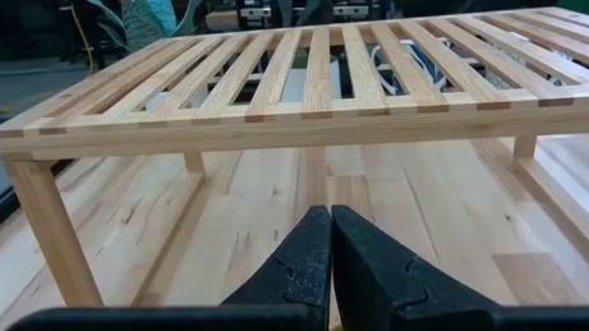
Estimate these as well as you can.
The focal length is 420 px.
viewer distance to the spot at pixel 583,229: 0.383 metres.
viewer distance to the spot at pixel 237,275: 0.368 metres.
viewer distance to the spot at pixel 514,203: 0.430 metres.
